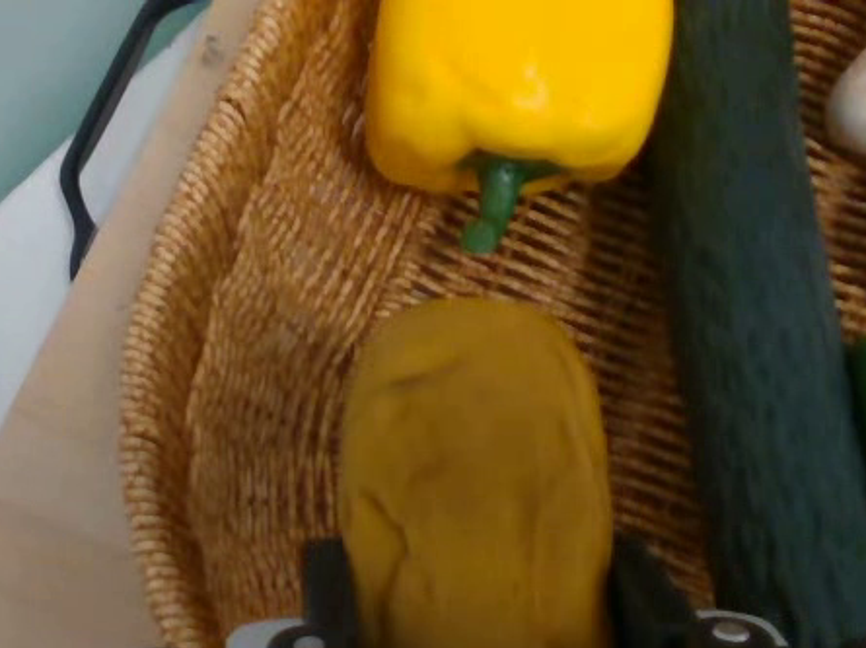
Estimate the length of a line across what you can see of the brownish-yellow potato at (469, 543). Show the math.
Real size: about 4.0 cm
Edges: (348, 556), (612, 528)
Apparent size = sqrt((612 - 348)^2 + (556 - 528)^2) = 265 px
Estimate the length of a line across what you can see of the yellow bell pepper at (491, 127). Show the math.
Real size: about 6.9 cm
Edges: (366, 127), (650, 127)
Apparent size = 650 - 366 = 284 px
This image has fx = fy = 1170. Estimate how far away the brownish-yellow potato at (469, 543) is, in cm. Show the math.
Depth = focal length * real size / apparent size = 1170 * 4.0 / 265 = 17.7 cm
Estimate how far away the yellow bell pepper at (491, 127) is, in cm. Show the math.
Depth = focal length * real size / apparent size = 1170 * 6.9 / 284 = 28.4 cm
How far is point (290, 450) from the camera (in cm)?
31.2
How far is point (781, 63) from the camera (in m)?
0.300
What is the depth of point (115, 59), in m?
0.385
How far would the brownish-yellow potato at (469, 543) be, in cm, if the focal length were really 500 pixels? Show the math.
Depth = focal length * real size / apparent size = 500 * 4.0 / 265 = 7.5 cm
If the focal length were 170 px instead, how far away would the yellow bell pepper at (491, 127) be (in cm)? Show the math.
Depth = focal length * real size / apparent size = 170 * 6.9 / 284 = 4.1 cm
